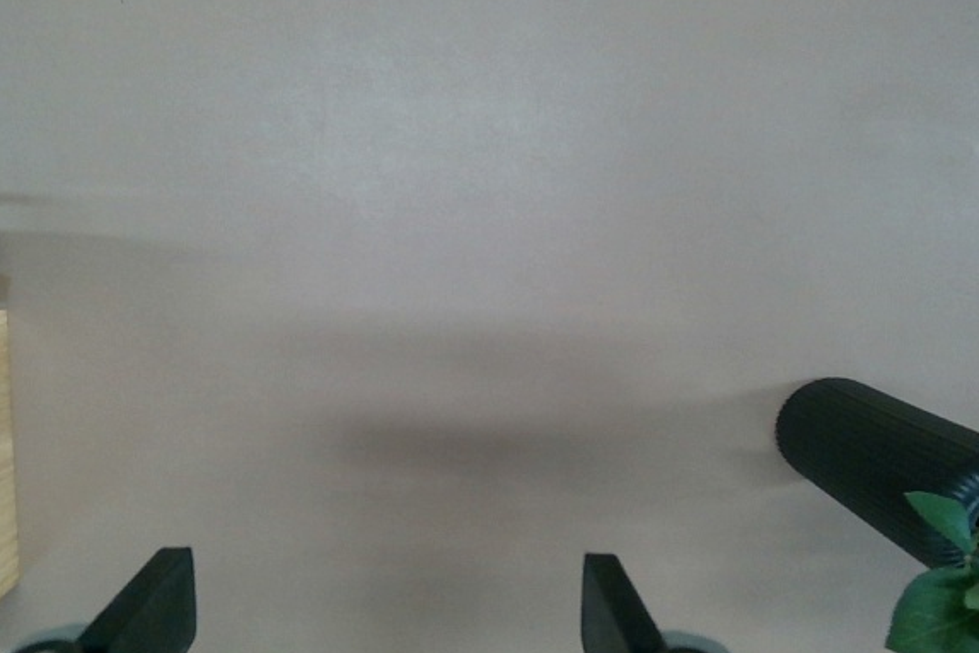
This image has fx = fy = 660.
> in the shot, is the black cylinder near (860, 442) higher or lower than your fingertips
Higher
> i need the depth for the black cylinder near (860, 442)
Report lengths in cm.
47.4 cm
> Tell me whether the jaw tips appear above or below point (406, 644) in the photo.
Above
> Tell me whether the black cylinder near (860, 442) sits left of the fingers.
Nope
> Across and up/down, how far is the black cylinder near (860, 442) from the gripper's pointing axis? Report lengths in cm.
Right: 32.0 cm / down: 6.1 cm
